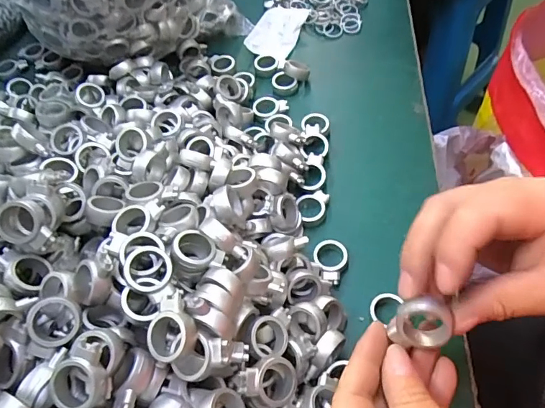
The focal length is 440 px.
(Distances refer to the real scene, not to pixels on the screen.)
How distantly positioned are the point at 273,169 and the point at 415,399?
18.6 cm

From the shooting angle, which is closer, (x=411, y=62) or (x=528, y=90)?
(x=411, y=62)

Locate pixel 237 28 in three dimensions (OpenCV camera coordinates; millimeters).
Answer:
(-40, -200, 500)

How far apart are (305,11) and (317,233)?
11.02 inches

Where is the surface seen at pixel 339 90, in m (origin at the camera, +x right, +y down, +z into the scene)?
(0.065, -0.111, 0.432)

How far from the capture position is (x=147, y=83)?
0.430 m

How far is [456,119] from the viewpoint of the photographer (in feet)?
3.869

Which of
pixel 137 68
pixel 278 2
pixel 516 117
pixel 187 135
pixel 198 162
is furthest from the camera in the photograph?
pixel 516 117

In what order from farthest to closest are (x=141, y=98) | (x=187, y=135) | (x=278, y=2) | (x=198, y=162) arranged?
(x=278, y=2) → (x=141, y=98) → (x=187, y=135) → (x=198, y=162)

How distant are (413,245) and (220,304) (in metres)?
0.107

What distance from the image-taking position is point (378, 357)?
214 mm

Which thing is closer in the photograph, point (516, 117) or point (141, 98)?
point (141, 98)

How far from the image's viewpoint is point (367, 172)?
15.05 inches

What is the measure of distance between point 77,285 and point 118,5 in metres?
0.261

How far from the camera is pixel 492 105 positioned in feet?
2.164

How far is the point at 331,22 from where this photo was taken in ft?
1.613

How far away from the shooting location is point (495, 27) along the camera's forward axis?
113.5 centimetres

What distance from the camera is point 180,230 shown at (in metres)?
0.272

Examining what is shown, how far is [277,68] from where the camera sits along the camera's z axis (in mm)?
455

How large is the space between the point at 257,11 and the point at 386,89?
222 millimetres

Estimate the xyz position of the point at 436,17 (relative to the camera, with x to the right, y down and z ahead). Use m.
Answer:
(0.346, -0.394, 0.928)

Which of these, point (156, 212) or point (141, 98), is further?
point (141, 98)

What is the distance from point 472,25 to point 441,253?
0.930 metres
